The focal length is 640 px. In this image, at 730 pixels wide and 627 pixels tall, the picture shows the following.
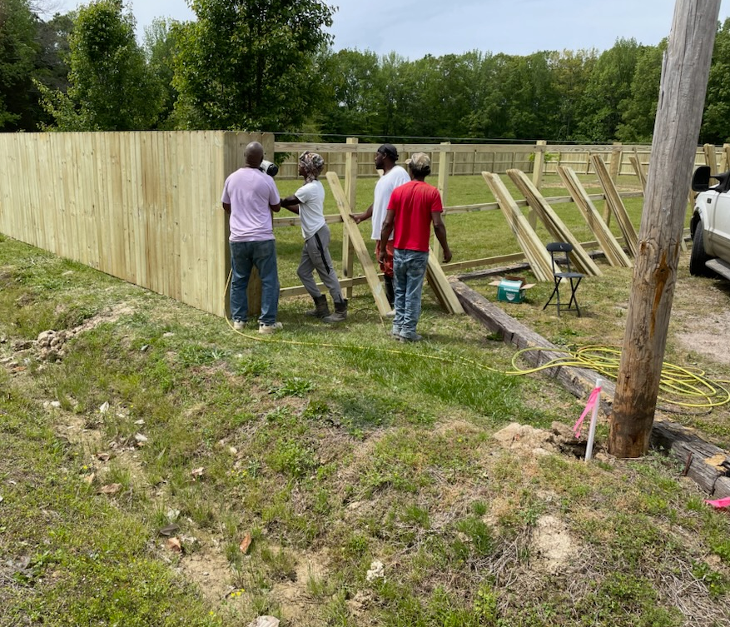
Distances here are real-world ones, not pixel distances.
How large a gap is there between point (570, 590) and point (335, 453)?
1.77 metres

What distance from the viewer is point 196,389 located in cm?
558

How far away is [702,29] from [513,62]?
75.3 meters

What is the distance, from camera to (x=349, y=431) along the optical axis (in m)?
4.63

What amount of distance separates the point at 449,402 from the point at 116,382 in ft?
10.4

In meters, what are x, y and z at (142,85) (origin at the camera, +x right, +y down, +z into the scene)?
(-5.15, -5.28, 14.89)

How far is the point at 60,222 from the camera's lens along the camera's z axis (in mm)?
10617

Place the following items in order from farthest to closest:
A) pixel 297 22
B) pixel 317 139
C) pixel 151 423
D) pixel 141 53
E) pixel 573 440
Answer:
pixel 317 139 → pixel 141 53 → pixel 297 22 → pixel 151 423 → pixel 573 440

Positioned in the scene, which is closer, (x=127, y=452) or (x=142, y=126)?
(x=127, y=452)

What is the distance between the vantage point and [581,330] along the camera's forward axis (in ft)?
24.0

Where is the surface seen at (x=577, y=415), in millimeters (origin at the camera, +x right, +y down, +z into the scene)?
(1670, 805, 5055)

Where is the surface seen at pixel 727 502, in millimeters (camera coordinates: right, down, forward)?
(2137, 1112, 3783)

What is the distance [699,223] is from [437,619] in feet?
29.5

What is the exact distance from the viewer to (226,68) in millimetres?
10789

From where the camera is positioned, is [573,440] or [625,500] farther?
[573,440]

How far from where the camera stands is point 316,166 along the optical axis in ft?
23.1

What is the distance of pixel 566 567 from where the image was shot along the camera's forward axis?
134 inches

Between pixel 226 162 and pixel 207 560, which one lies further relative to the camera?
pixel 226 162

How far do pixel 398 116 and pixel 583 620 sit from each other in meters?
66.7

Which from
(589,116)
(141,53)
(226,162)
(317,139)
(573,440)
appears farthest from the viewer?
(589,116)

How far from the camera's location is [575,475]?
397cm

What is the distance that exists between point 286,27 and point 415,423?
26.5 ft

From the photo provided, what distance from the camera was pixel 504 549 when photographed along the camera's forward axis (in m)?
3.56
